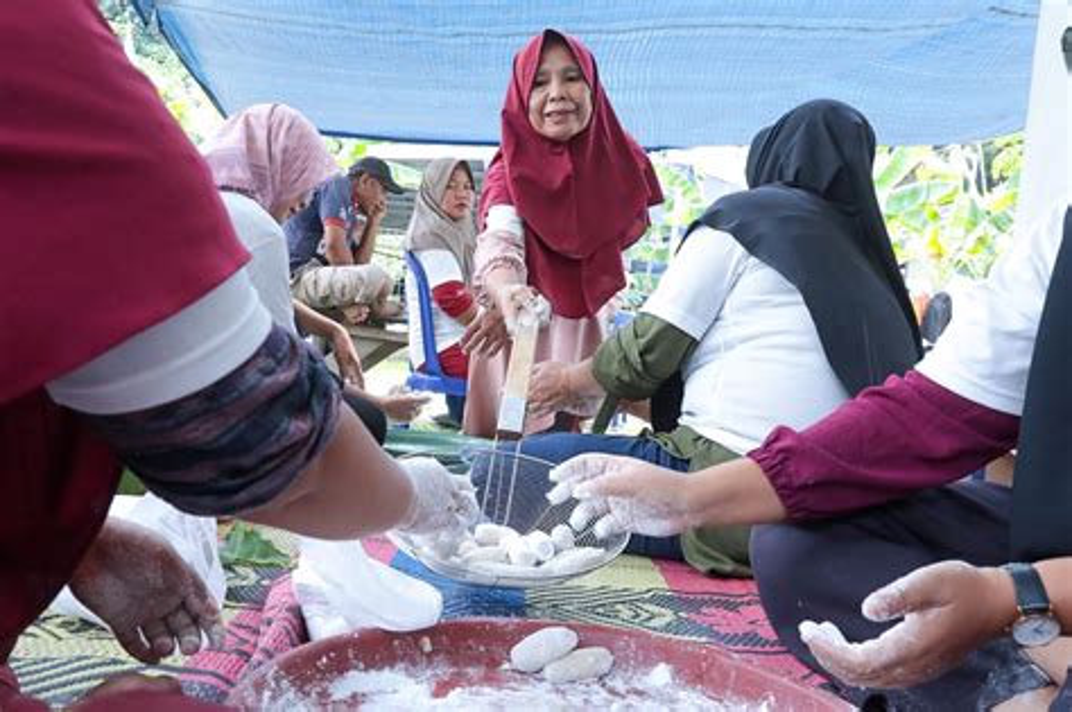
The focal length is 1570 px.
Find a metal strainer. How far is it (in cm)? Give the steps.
Location: (521, 514)
Opposite edges: (394, 534), (627, 534)
Size in the image = 627 − 394 = 233 px
Physical size ≈ 29.2 cm
Distance from the camera = focal length × physical size / size in the image = 1570 × 29.2 / 233 = 196.8 cm
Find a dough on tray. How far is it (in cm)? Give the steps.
Location: (580, 665)
Opposite edges: (543, 674), (614, 658)
Size in the image = √((614 − 543)² + (674 − 658)²) = 73 px
Physical size ≈ 6.5 cm
Distance from the camera = focal length × physical size / size in the image = 1570 × 6.5 / 73 = 139.8 cm
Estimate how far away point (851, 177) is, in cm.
227.4
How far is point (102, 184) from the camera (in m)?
0.967
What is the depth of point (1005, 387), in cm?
159.4
